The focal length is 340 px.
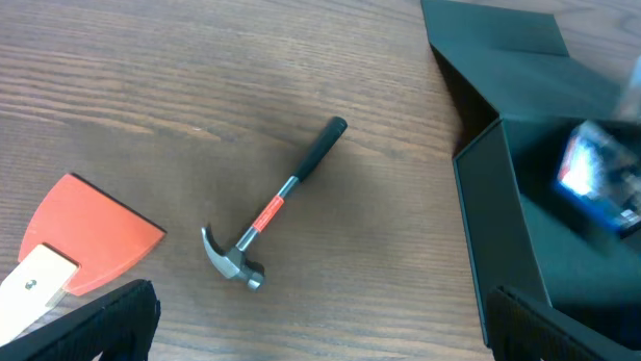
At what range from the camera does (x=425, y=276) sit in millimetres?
300

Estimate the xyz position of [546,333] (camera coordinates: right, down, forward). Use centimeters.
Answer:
(4.7, 3.2, 7.0)

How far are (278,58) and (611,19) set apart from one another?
0.504 metres

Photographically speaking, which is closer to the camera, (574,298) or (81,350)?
(81,350)

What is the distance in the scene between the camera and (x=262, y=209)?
301mm

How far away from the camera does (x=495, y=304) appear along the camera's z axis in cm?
9.0

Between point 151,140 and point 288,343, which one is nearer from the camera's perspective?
point 288,343

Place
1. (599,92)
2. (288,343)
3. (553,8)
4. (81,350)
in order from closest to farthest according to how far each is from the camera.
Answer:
(81,350)
(288,343)
(599,92)
(553,8)

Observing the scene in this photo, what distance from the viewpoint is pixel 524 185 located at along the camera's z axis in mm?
352

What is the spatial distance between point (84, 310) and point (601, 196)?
0.316 metres

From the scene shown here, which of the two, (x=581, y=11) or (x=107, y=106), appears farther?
(x=581, y=11)

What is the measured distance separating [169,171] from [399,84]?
25.8 centimetres

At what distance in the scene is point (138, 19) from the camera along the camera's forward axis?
0.363 meters

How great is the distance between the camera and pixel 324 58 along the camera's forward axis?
0.380m

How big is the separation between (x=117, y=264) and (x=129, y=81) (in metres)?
0.181

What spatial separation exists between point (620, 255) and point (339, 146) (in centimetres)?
30.6

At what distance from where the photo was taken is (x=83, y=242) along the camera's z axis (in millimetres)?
259

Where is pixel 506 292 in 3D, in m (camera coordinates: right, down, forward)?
(0.048, 0.029, 0.086)

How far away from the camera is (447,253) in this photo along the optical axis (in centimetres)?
31.2

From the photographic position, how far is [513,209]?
0.260m

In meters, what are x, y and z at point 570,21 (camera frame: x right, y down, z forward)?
(0.359, -0.229, 0.477)

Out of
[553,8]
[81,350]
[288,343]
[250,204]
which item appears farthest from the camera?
[553,8]

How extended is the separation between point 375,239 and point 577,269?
20.3 centimetres
